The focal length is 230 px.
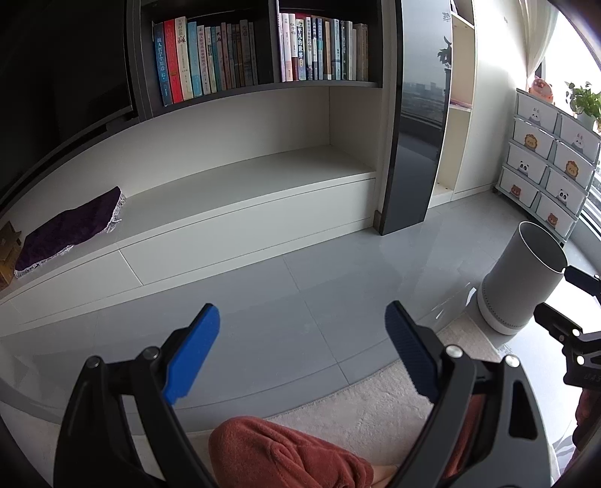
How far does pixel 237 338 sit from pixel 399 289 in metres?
0.50

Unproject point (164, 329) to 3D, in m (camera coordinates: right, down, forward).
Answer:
(-0.418, 0.259, 0.578)

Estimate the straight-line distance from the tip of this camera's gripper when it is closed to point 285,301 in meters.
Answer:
0.55

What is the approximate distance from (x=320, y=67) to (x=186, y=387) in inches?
27.97

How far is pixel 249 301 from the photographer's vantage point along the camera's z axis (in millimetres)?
659

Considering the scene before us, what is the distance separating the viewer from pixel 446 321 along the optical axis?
55.5 cm

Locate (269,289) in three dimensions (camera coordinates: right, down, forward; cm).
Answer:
(-9.8, 13.9, 69.2)

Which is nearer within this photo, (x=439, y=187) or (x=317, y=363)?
(x=317, y=363)

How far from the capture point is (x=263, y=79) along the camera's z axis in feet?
1.64

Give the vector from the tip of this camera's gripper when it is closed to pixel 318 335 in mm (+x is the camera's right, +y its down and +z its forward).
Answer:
(43, 204, 439)

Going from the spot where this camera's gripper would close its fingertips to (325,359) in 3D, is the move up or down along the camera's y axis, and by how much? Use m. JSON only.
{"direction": "down", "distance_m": 0.250}

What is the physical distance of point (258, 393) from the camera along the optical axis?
0.45 metres

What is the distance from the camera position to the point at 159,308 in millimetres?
638

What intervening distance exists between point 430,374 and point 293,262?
715 mm

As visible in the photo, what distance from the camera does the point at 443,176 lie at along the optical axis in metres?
1.03

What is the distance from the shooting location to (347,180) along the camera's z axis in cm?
71.5

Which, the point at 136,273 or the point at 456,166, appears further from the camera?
the point at 456,166

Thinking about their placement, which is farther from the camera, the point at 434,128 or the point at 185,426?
the point at 434,128

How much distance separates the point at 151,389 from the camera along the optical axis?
52 millimetres

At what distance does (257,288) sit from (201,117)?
2.137 feet

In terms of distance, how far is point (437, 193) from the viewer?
97.8 centimetres

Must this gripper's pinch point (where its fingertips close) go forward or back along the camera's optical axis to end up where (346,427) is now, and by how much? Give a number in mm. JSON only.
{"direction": "forward", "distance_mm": 244}

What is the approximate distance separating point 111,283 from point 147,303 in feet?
0.49

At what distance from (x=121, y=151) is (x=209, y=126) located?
0.37 m

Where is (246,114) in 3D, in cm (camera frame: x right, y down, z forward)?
(-21.3, -49.7, 76.5)

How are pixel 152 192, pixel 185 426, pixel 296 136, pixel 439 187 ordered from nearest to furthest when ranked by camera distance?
pixel 185 426 < pixel 152 192 < pixel 296 136 < pixel 439 187

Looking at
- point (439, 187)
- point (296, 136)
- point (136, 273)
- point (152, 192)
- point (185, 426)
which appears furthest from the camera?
point (439, 187)
